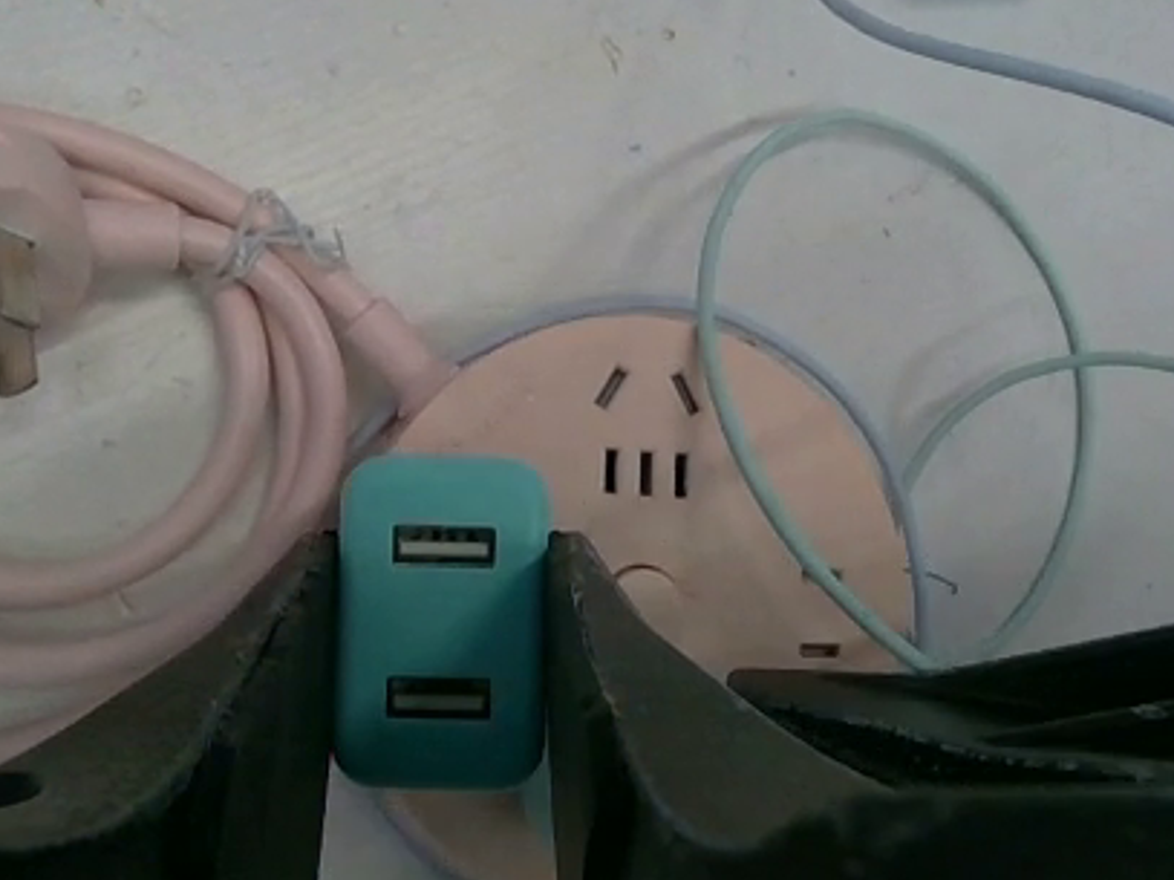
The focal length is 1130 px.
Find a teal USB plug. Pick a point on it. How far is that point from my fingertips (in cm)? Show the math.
Where the fingertips would meet: at (446, 550), depth: about 14.8 cm
Teal USB plug: at (442, 535), depth: about 13.5 cm
Forward = object depth - fingertip depth = 13.5 - 14.8 = -1.3 cm
Right of the fingertips: about 0.0 cm
Down from the fingertips: about -0.4 cm
Distance = sqrt(forward^2 + right^2 + down^2) = sqrt((-1.3)^2 + 0.0^2 + (-0.4)^2) = 1.4 cm
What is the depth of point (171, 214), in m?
0.19
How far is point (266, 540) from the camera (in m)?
0.19
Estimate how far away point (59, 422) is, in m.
0.19
